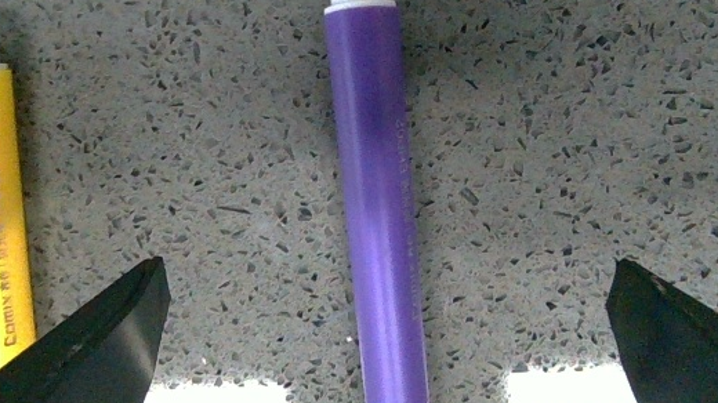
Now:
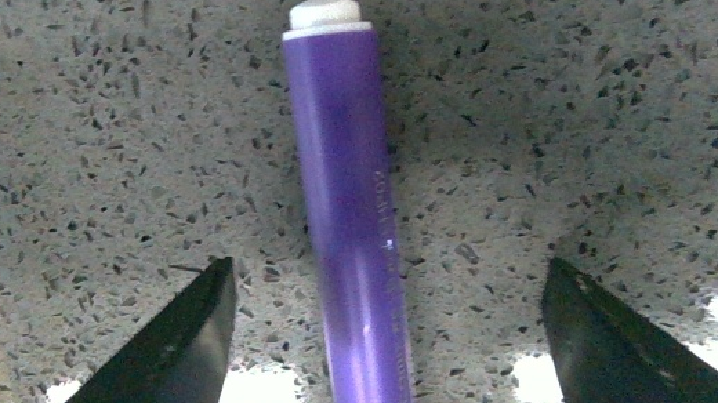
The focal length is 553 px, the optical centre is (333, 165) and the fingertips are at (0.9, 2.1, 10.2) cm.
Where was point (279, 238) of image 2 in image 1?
[312, 182]
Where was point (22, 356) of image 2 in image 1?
[84, 288]
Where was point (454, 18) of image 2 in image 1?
[461, 1]
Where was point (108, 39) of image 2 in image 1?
[175, 14]
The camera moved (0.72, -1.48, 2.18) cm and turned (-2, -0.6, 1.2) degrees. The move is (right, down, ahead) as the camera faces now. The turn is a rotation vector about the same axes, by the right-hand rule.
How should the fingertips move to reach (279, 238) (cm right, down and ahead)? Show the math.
Same point in image 1: (312, 182)
Lens distortion: small
Without the rotation = (312, 182) rotated by (2, 0.6, -1.2) degrees = (318, 163)
Disparity in y = 163 - 238 = -75 px
Pixels from centre = 163 - 165 = -2 px
Depth = (focal length * move down - pixels from centre * move ahead) / disparity = (553 * (-1.48) - (-2) * 2.18) / (-75) = (-818.44 - (-4.36)) / (-75) = -814.08 / (-75) = 10.9 cm
Right of the camera = (x - centre x) * depth / focal length = (279 - 333) * 10.9 / 553 = -1.1 cm
Down from the camera = (y - centre y) * depth / focal length = (238 - 165) * 10.9 / 553 = 1.4 cm
Offset = (right, down, depth) - fingertips = (-1.1, 1.4, 10.9) - (0.9, 2.1, 10.2) = (-2.0, -0.7, 0.7) cm
Is that point where the fingertips would close? maybe
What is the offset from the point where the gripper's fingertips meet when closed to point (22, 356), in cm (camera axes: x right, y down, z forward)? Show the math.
Same point in image 1: (84, 288)
Lens distortion: small
Without the rotation = (84, 288) rotated by (2, 0.6, -1.2) degrees = (95, 272)
Disparity in y = 272 - 356 = -84 px
Pixels from centre = 272 - 165 = 107 px
Depth = (focal length * move down - pixels from centre * move ahead) / disparity = (553 * (-1.48) - 107 * 2.18) / (-84) = (-818.44 - 233.26) / (-84) = -1051.7 / (-84) = 12.5 cm
Right of the camera = (x - centre x) * depth / focal length = (22 - 333) * 12.5 / 553 = -7.0 cm
Down from the camera = (y - centre y) * depth / focal length = (356 - 165) * 12.5 / 553 = 4.3 cm
Offset = (right, down, depth) - fingertips = (-7.0, 4.3, 12.5) - (0.9, 2.1, 10.2) = (-7.9, 2.2, 2.3) cm
Is that point where the fingertips would close? no
